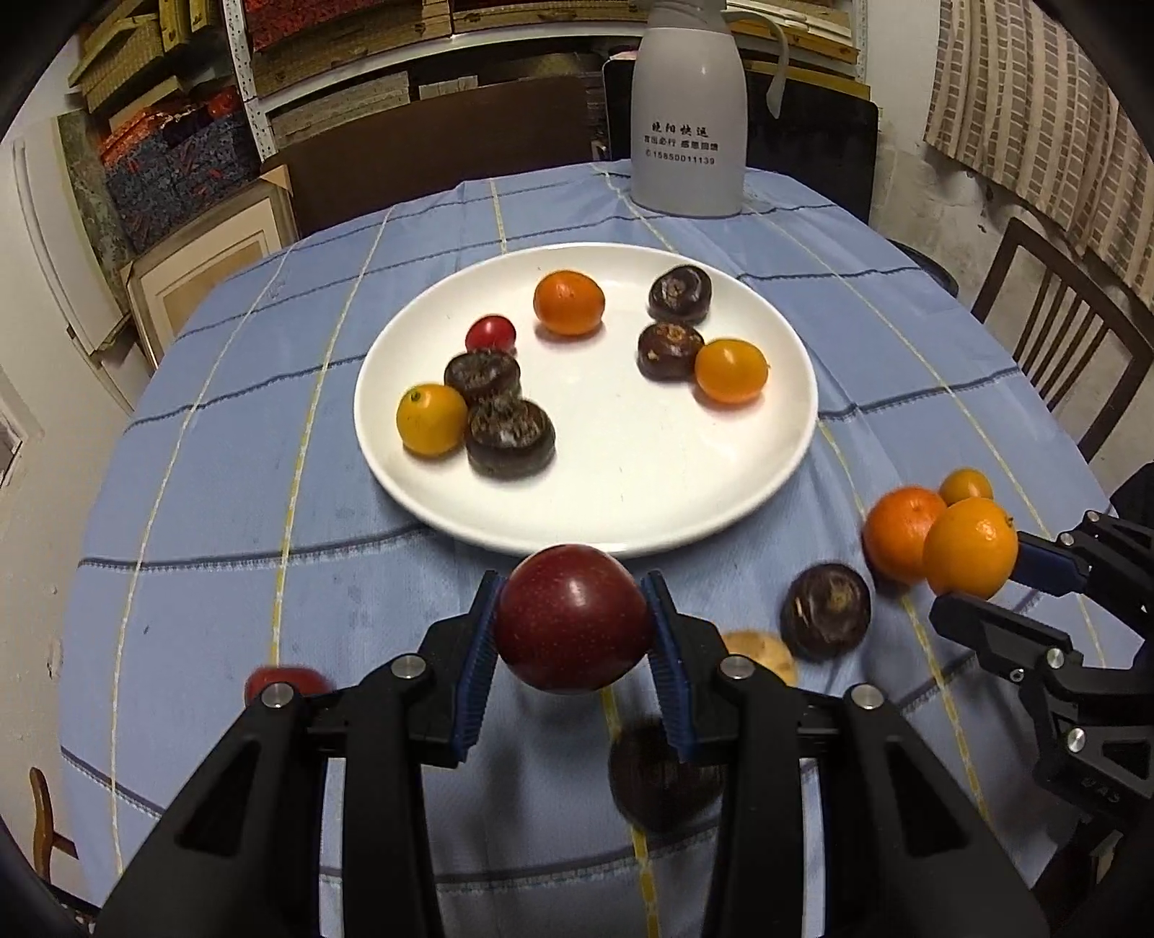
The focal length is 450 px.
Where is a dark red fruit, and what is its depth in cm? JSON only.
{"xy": [574, 619], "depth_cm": 9.0}
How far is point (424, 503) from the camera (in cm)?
17.7
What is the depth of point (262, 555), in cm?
20.5
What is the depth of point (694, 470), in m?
0.212
